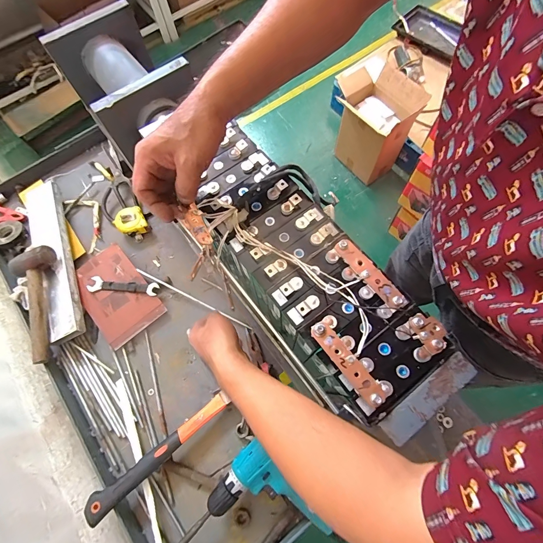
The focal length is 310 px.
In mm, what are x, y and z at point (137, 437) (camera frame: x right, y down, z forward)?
(-260, 320, 593)

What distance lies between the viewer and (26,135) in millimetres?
1666

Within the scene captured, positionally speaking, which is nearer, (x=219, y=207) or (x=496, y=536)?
(x=496, y=536)

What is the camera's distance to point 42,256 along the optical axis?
648mm

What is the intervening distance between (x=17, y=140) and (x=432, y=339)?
2324 millimetres

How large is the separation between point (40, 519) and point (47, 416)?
1.058 ft

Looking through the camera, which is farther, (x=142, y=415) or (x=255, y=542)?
(x=142, y=415)

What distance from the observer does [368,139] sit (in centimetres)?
135.2

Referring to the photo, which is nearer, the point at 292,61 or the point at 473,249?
the point at 473,249

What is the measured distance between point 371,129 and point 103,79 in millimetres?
1032

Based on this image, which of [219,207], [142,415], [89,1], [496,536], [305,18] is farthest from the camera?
[89,1]

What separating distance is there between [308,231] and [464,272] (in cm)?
19.0

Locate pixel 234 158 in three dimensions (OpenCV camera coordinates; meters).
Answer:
(-0.055, -0.169, 0.460)

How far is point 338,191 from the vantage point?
1.598 metres

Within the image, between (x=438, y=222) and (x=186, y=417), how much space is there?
558 millimetres

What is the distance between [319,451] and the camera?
0.257 meters

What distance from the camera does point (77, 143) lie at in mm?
833

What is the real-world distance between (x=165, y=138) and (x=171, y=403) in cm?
51.2

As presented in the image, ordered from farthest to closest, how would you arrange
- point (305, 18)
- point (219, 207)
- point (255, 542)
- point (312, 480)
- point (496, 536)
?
point (255, 542) > point (219, 207) > point (305, 18) > point (312, 480) > point (496, 536)

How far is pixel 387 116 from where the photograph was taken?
4.501 feet

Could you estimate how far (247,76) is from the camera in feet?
1.091

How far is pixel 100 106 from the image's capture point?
0.551 metres

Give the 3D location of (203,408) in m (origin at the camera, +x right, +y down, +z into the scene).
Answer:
(-0.130, 0.261, 0.584)
